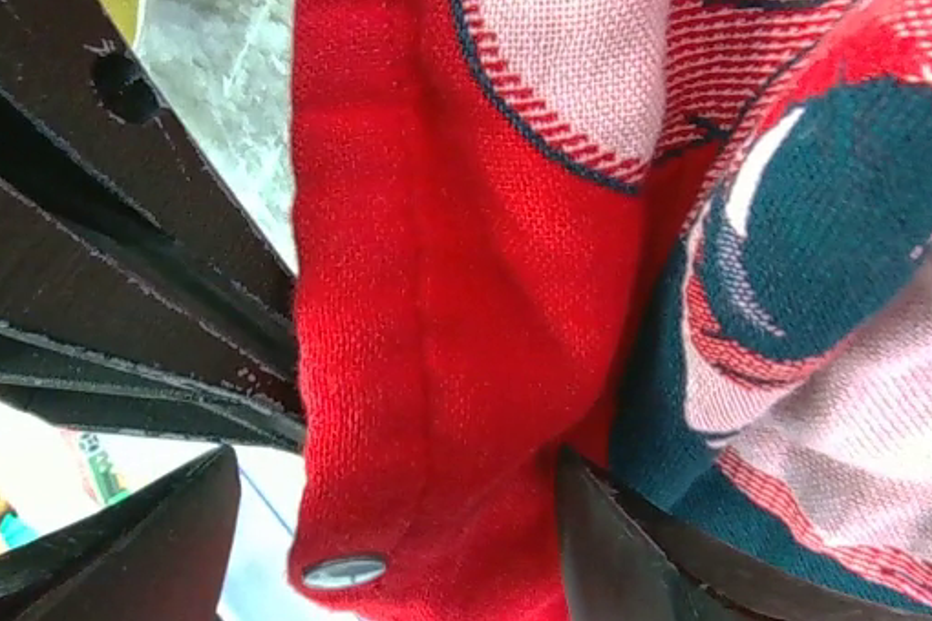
Input: Which direction and how far sideways to align the fingertips with the metal snap, in millimeters? Roughly is fine.
Output: 6 mm to the left
